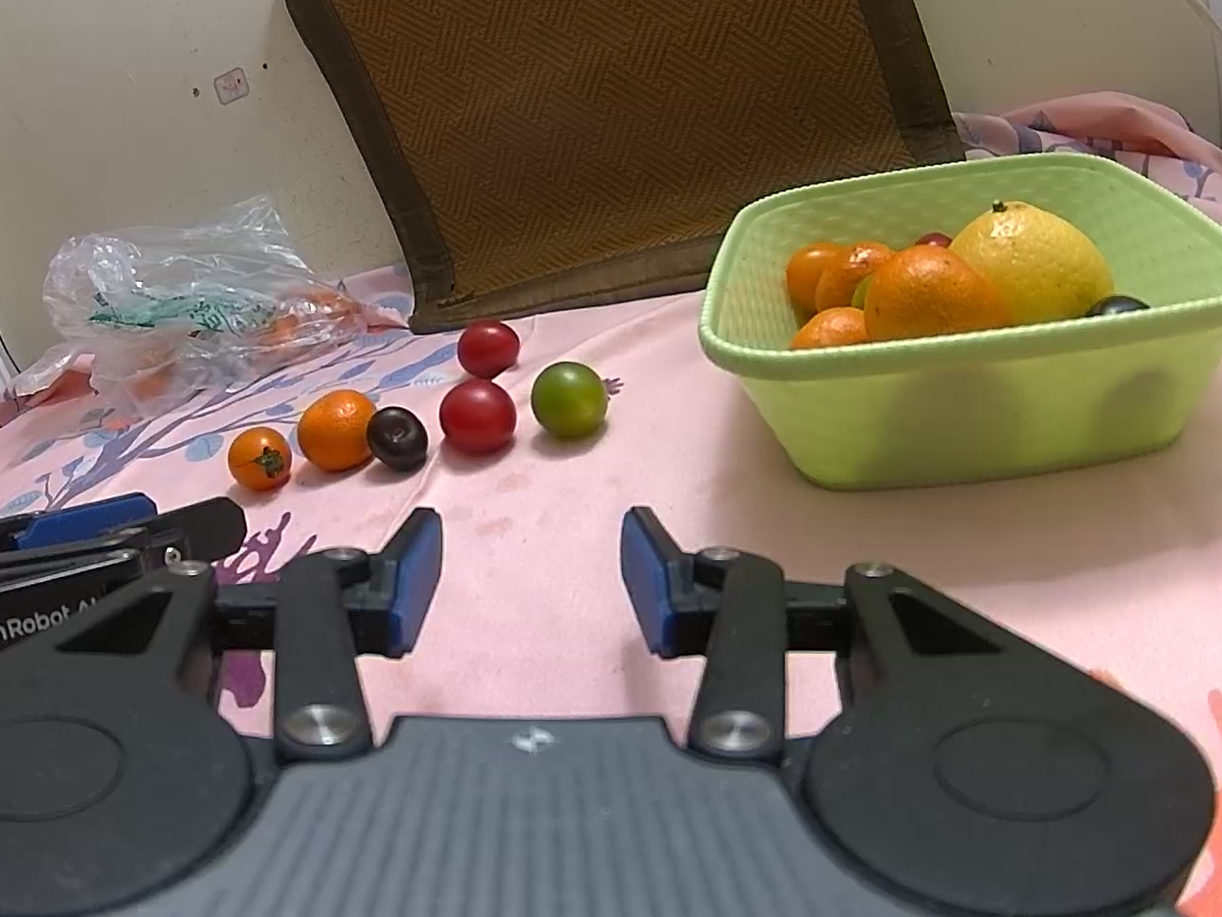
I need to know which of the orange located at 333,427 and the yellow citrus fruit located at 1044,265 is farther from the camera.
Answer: The orange.
